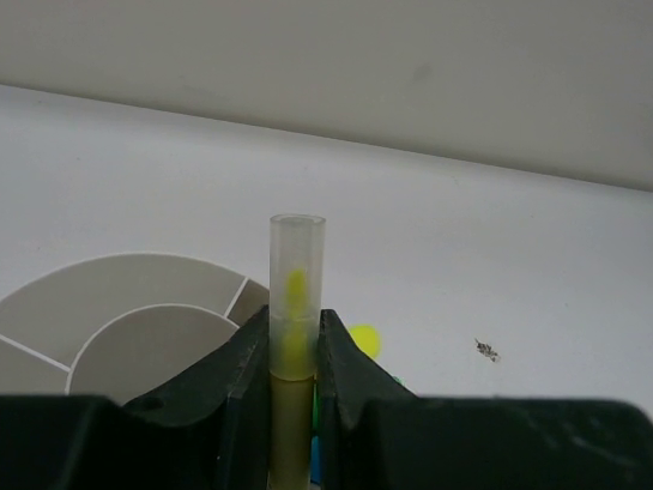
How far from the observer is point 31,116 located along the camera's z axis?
1.169ft

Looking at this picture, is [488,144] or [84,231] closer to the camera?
[84,231]

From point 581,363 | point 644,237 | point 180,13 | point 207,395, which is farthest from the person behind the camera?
point 644,237

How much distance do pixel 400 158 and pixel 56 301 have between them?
0.415 metres

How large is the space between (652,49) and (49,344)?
0.654 meters

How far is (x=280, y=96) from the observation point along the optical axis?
45.5 centimetres

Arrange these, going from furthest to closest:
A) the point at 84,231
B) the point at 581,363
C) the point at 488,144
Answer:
the point at 488,144 > the point at 581,363 > the point at 84,231

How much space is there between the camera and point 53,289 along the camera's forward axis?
17.4 centimetres

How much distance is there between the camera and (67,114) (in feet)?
1.226

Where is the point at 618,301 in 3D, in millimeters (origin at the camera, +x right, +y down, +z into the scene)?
(310, 60, 499)

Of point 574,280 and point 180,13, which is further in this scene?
point 574,280

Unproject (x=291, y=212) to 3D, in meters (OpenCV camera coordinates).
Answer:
(-0.030, -0.027, 0.399)

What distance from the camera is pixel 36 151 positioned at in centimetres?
33.6

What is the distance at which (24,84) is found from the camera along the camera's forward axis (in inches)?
14.83

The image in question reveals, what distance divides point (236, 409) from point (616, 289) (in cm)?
54.9

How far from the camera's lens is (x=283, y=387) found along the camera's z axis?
0.123 metres

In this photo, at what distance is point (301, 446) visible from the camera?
5.00 inches

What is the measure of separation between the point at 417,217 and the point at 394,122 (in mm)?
122

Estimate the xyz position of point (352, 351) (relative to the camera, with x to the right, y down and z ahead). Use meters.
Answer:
(0.006, 0.024, 0.103)

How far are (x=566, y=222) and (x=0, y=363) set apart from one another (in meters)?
0.587

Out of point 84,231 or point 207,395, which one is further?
point 84,231

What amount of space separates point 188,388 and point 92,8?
0.369 m

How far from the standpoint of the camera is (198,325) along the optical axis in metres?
0.165
